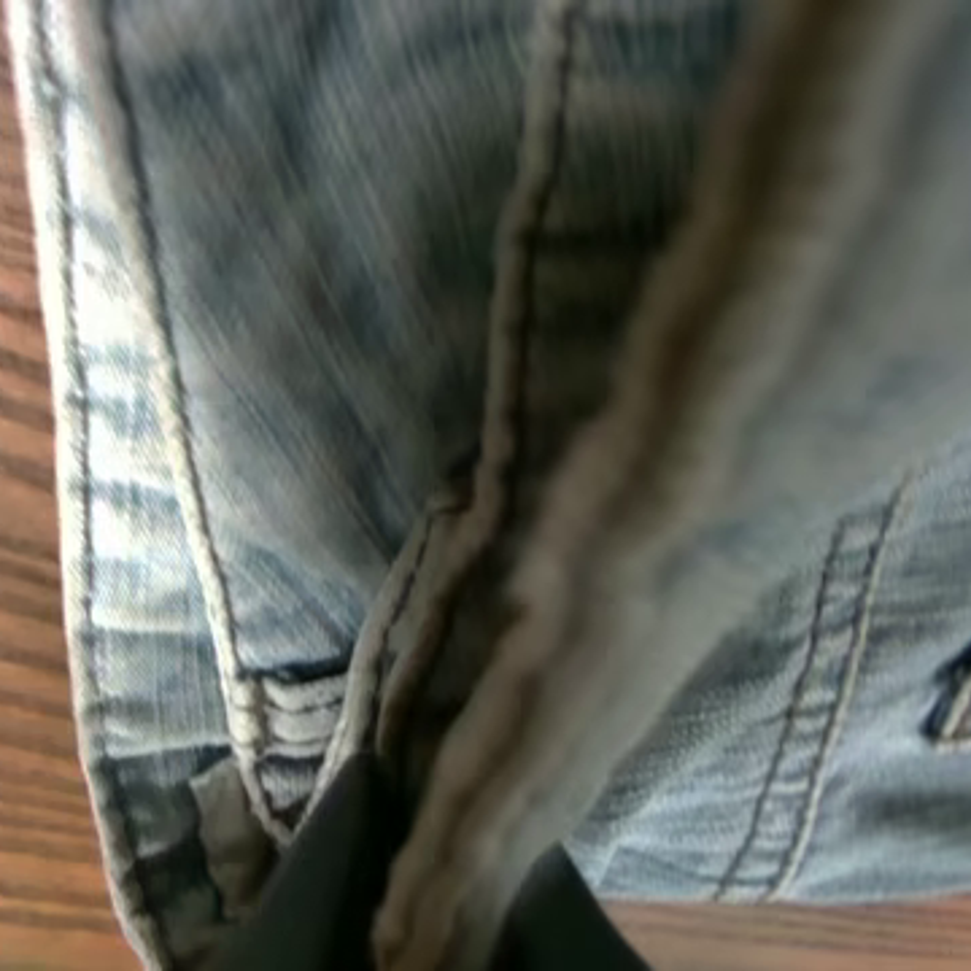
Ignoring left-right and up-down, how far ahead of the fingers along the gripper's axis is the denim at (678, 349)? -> 0.017 metres.
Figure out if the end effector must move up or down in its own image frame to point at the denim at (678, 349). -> Up.
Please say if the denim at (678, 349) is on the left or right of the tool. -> Right.
